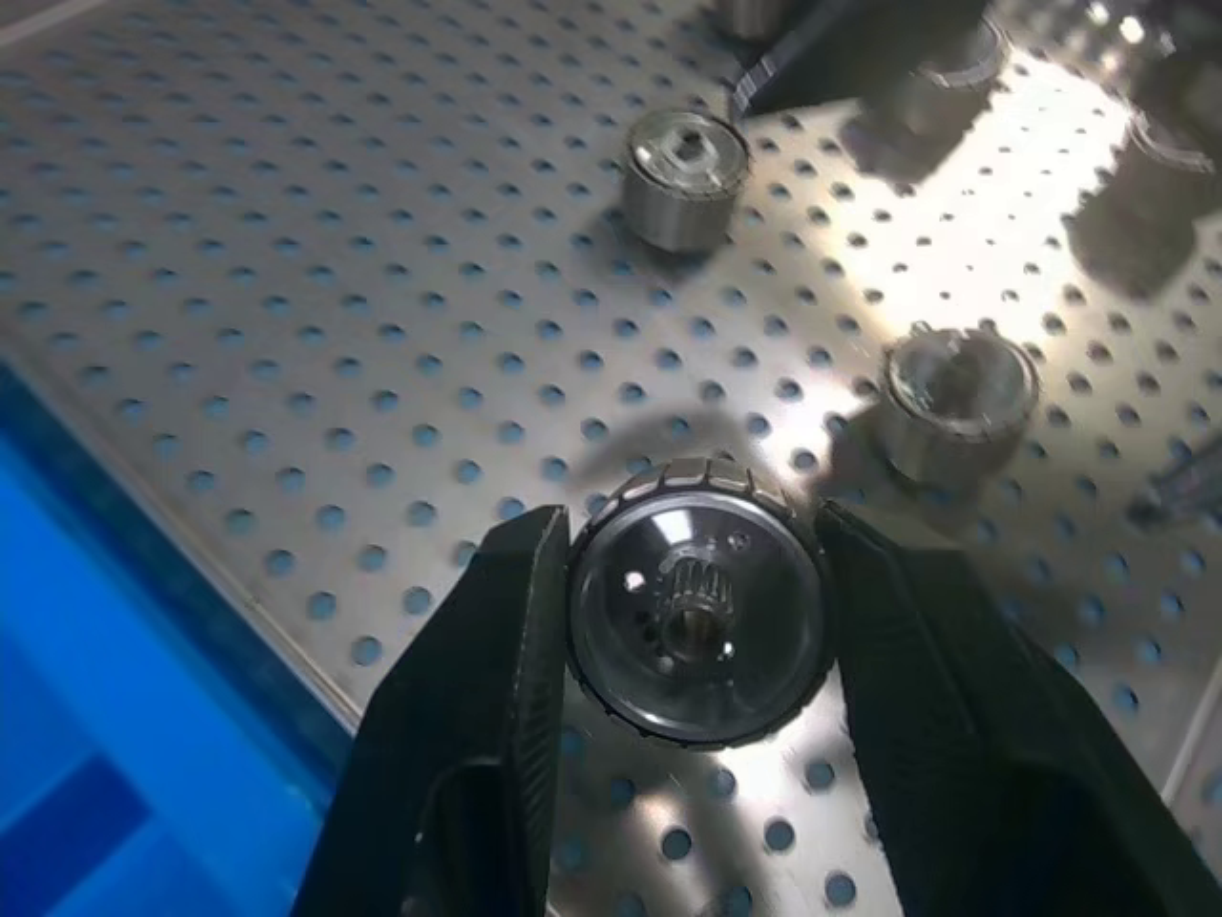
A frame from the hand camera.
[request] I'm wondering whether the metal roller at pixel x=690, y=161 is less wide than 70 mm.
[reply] yes
